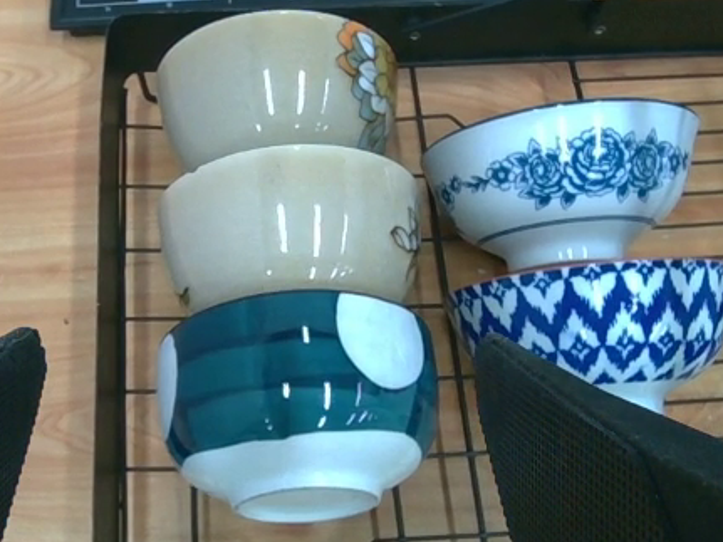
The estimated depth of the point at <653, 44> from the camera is 42 centimeters.
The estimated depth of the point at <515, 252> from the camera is 33 centimeters.
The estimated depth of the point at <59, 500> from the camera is 33 centimeters.
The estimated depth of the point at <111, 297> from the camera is 33 centimeters.
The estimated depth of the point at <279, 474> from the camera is 25 centimeters.
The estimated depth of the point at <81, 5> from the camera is 40 centimeters.
